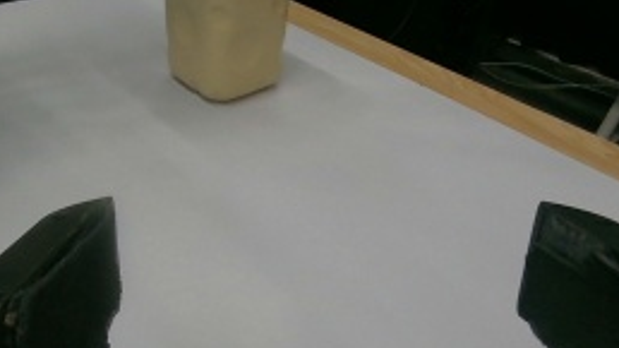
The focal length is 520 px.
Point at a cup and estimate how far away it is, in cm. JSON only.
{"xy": [226, 18], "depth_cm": 39.2}
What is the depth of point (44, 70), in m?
0.470
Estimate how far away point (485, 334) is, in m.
0.285
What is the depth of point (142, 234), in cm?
32.4
